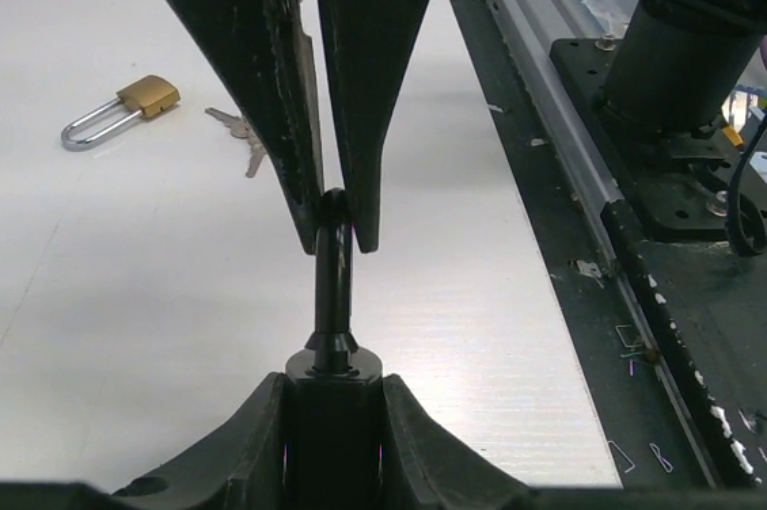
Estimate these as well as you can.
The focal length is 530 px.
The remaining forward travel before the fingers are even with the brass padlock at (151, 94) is 9.1in.
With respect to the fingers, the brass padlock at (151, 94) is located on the left.
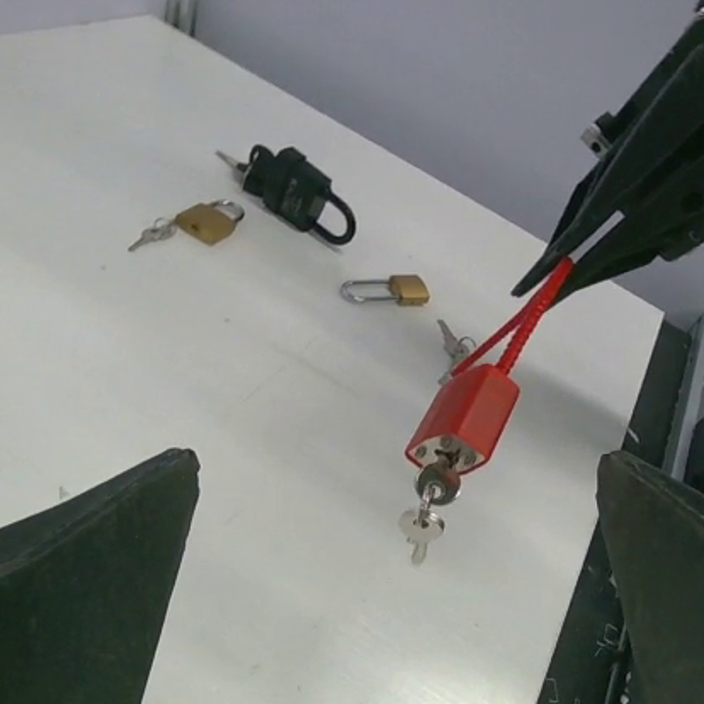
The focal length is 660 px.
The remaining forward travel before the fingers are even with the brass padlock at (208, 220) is 14.0in.
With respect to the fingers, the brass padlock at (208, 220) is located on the left.
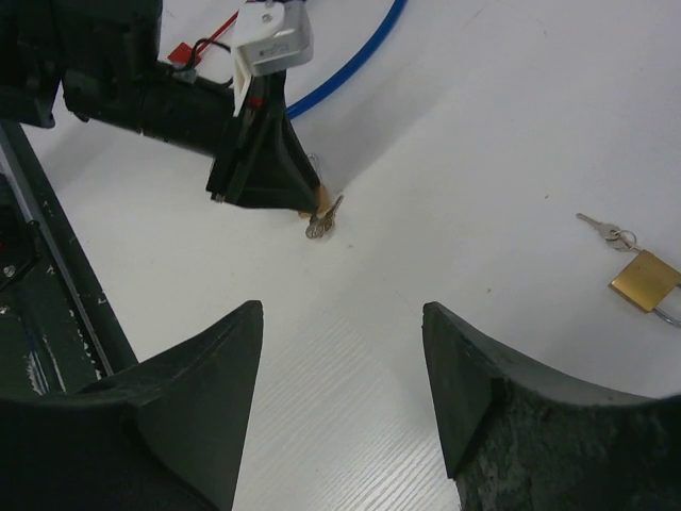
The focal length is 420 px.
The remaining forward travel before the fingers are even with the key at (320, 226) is 8.0in.
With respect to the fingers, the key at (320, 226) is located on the left.
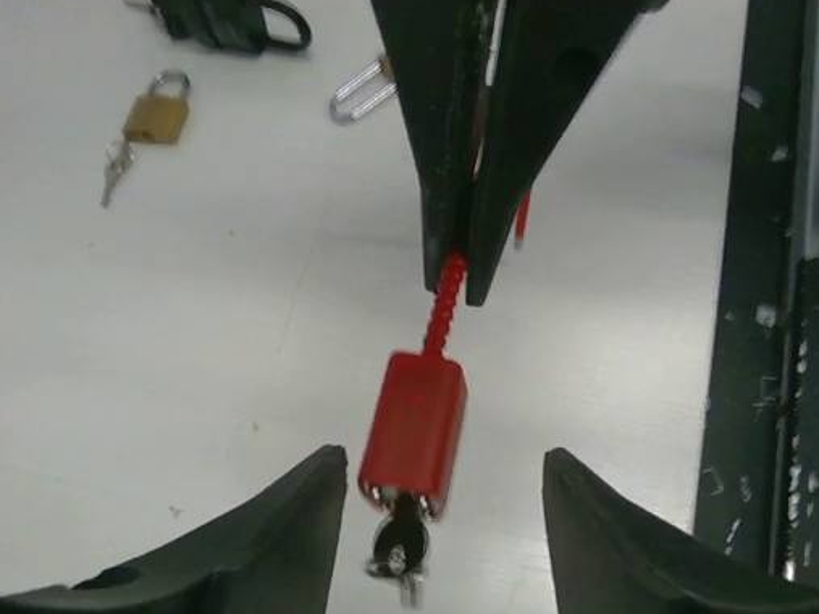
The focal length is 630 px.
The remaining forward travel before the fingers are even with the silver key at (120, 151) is 12.1in.
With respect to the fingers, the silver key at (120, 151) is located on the left.
